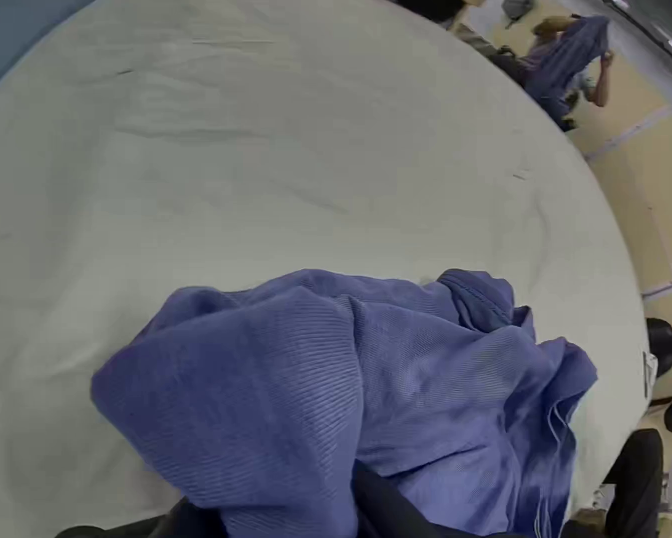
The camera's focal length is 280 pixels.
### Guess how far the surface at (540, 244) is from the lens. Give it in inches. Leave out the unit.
11.5

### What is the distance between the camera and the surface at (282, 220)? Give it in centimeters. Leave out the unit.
15.2

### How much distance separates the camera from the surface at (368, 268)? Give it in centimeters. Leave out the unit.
16.4

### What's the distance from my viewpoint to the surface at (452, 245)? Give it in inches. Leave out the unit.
8.1

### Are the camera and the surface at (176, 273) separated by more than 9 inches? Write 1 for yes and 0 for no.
0

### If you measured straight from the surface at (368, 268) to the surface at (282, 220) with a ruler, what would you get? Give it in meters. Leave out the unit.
0.055

